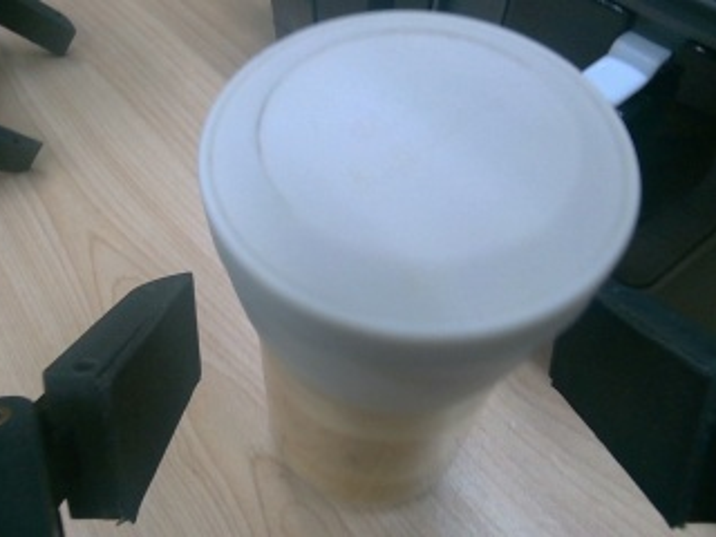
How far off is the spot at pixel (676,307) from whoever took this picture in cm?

Looks like 14.7 centimeters.

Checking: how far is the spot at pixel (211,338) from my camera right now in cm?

It's about 18.3 centimeters away.

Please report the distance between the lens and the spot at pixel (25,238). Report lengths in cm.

20.8 centimeters, roughly.

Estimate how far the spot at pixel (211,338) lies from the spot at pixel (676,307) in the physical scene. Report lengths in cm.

15.4 centimeters

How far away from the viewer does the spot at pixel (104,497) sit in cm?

Depth: 6.4 centimeters.

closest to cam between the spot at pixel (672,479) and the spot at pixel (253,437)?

Pretty sure it's the spot at pixel (672,479).

